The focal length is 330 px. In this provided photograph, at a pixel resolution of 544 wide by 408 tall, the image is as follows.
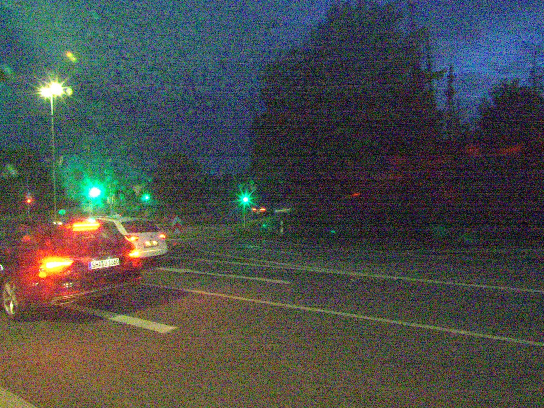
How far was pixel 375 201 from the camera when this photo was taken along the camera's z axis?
19.6 m

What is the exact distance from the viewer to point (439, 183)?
1821 centimetres

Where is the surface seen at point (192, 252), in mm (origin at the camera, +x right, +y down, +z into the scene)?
(-3123, 1818, 12875)

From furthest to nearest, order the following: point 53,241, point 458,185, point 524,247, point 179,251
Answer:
point 458,185, point 524,247, point 179,251, point 53,241

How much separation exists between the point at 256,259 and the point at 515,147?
15.7 m

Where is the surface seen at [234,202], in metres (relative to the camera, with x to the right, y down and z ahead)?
(-9.08, -0.22, 79.12)

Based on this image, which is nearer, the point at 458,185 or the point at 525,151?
the point at 458,185

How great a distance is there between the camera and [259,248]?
1466 centimetres

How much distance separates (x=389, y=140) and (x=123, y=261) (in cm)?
1737

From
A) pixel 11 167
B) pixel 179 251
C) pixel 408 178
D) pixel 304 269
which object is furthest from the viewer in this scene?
pixel 11 167

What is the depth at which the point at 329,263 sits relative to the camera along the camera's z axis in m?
10.3

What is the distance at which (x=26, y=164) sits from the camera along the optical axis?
47.5 m

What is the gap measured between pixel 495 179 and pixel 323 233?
8.77 metres

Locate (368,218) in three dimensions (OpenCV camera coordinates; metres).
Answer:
(5.60, 0.82, 19.89)

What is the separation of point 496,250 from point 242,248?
30.9ft

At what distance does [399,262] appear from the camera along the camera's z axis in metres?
10.4

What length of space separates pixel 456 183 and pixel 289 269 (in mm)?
11260

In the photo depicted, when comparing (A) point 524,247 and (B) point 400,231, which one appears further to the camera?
(B) point 400,231

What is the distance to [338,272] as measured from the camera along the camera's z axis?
28.6ft

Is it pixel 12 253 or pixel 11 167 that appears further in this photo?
pixel 11 167

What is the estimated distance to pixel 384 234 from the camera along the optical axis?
18.3 metres

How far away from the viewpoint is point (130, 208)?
172 ft

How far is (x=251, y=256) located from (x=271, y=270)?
3072 millimetres
